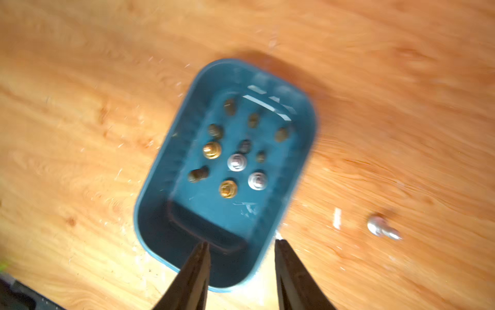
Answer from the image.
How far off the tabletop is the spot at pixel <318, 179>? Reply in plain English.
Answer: The spot at pixel <318, 179> is 0.0 cm above the tabletop.
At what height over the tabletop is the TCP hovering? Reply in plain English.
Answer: To bring its tips level with the tabletop, the hand must descend 17.6 cm.
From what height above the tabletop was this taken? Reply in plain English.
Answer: The camera is 27.4 cm above the tabletop.
